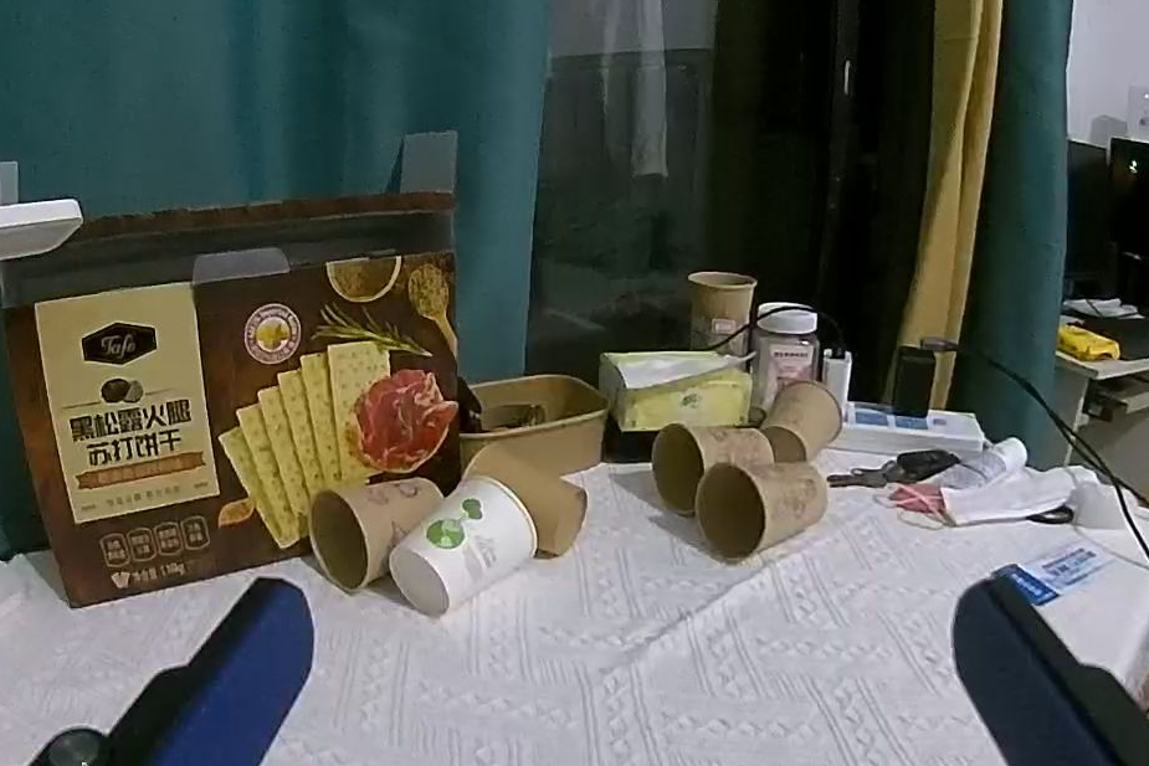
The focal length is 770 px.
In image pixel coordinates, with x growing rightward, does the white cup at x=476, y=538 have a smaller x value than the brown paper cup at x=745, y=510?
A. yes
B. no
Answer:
A. yes
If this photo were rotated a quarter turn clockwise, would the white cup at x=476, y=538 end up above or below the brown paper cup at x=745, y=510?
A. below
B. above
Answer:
B. above
